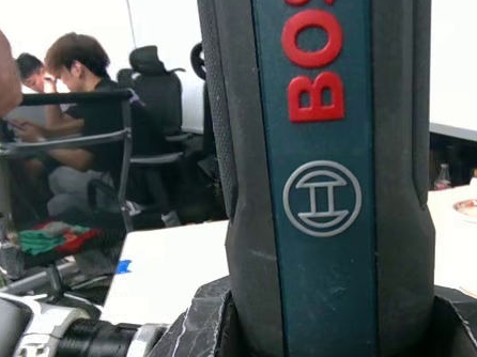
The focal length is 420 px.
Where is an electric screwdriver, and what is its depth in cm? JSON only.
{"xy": [318, 77], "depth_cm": 5.9}
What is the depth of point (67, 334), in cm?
24.3
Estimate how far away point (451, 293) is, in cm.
8.0
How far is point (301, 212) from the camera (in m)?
0.064
